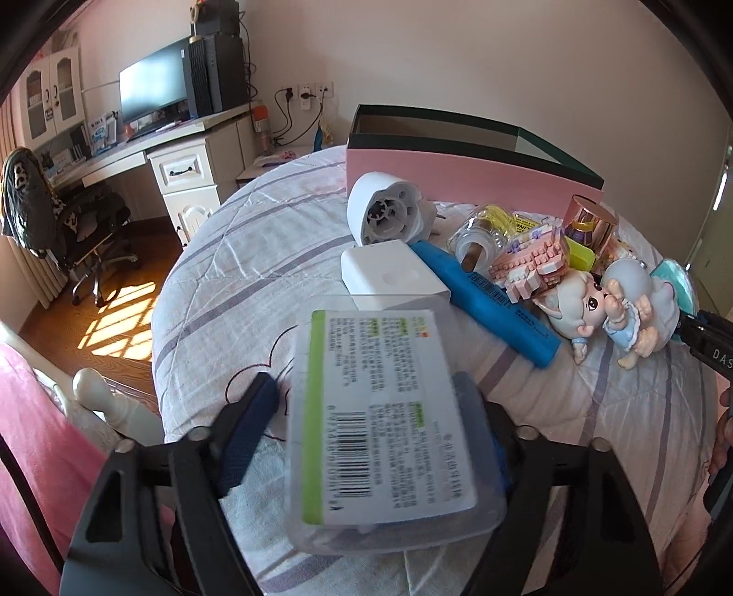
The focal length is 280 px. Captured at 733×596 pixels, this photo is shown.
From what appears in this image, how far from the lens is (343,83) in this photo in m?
1.01

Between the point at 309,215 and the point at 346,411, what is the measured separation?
0.17 m

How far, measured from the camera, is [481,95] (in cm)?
99.0

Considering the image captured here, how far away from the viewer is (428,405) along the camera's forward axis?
0.264 feet

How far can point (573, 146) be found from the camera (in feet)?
3.47

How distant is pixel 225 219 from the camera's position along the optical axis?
20.9 cm

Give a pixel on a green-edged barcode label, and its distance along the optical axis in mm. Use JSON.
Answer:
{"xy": [380, 413], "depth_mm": 78}

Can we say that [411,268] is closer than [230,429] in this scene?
No

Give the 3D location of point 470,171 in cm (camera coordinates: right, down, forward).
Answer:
(9.6, -11.4, 21.4)

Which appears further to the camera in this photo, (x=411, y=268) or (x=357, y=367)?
(x=411, y=268)

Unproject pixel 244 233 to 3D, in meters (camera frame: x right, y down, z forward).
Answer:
(-0.085, -0.050, 0.189)

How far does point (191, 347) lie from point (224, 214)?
14.0cm

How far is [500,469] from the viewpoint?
64mm

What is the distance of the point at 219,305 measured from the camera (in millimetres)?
143

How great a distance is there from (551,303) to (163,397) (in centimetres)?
20.6

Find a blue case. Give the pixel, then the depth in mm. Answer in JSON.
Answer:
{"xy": [490, 298], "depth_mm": 131}

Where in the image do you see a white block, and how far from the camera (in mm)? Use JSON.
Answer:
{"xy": [389, 275], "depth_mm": 133}

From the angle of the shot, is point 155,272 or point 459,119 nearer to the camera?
point 459,119

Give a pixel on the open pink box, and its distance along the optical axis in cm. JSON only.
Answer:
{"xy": [466, 174], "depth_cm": 21.7}

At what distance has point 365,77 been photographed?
3.240 ft

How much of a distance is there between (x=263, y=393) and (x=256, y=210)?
17.0cm
